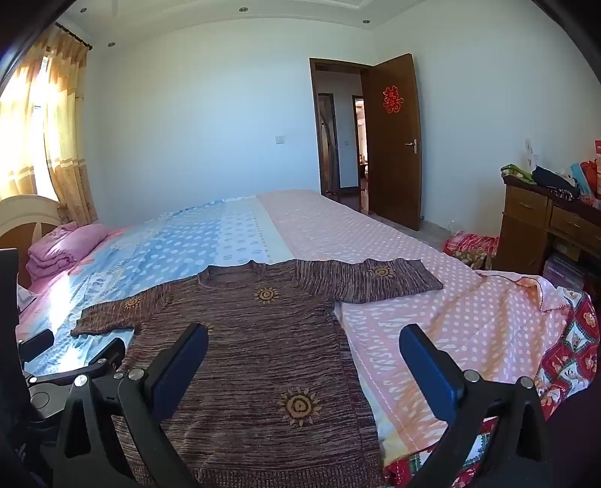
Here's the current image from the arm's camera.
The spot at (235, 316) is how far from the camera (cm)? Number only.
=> 40.9
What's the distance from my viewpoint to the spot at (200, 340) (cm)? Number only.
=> 10.0
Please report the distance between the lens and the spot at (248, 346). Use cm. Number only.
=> 33.9
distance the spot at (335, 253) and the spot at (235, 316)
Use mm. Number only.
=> 321
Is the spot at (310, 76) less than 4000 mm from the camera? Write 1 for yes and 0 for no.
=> 1
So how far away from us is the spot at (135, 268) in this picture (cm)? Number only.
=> 65.4
